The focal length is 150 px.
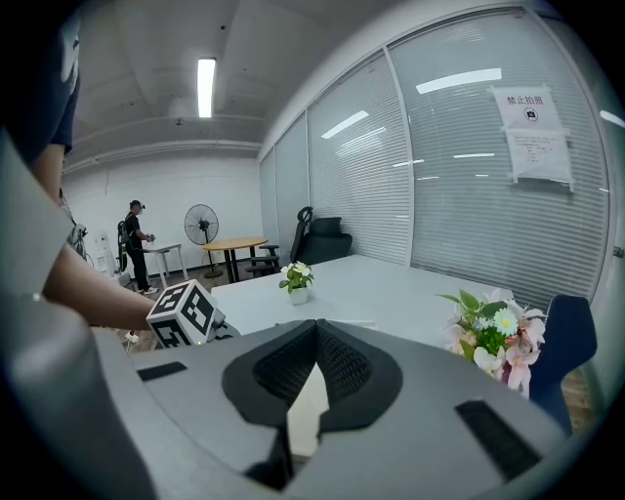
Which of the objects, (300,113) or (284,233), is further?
(284,233)

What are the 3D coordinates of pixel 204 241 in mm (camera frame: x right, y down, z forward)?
(-2155, -131, 2469)

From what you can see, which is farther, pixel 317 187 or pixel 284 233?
pixel 284 233

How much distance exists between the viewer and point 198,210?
7.628 ft

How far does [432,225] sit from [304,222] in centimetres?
106.8

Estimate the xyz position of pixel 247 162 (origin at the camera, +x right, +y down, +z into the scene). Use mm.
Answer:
(-1628, -2055, 3055)

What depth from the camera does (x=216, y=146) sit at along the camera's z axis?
7.801 ft

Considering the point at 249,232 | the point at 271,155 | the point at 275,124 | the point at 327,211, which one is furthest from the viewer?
the point at 249,232

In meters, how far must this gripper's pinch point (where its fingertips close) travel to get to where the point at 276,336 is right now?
0.03

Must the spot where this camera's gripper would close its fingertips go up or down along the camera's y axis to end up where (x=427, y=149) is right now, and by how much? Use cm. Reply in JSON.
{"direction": "up", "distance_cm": 59.6}

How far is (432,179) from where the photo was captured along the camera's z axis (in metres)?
0.63

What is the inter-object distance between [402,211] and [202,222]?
122.65 inches

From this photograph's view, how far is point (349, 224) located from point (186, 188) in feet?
11.70

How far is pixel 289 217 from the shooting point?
2.09 meters

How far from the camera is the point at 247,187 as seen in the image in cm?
316.3

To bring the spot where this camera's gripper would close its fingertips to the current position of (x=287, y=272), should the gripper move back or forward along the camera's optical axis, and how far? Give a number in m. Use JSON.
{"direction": "forward", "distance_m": 0.383}

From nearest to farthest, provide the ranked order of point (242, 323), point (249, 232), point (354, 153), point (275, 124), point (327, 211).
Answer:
1. point (242, 323)
2. point (354, 153)
3. point (327, 211)
4. point (275, 124)
5. point (249, 232)

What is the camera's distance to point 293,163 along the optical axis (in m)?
1.79

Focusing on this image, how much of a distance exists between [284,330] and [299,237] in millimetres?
1281

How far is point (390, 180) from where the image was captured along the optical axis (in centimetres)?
82.1

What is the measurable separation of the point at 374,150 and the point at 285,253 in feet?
6.36

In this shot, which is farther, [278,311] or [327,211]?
[327,211]

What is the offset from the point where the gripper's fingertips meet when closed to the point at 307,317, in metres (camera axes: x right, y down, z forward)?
(-0.019, 0.160, 0.320)

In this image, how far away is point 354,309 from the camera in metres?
0.46

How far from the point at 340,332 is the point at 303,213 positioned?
4.914 feet

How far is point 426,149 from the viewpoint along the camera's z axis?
610 millimetres

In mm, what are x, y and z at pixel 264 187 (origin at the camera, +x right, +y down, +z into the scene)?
(-1125, -1322, 2994)
